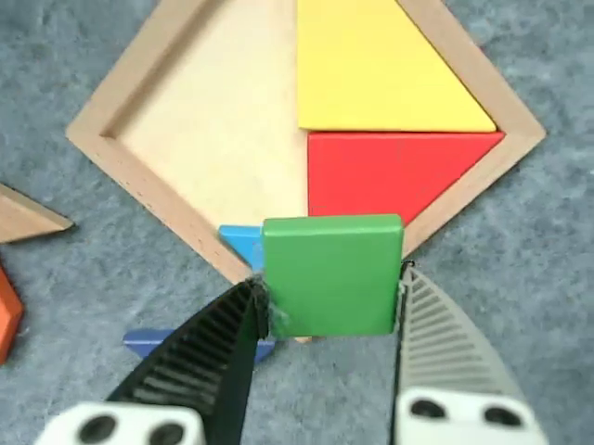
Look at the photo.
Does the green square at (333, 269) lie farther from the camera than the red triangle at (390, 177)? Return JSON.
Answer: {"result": false}
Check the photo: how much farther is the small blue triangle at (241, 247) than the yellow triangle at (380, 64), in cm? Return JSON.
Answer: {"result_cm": 2.3}
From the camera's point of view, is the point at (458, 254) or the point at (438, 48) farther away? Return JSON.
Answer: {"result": "point at (458, 254)"}
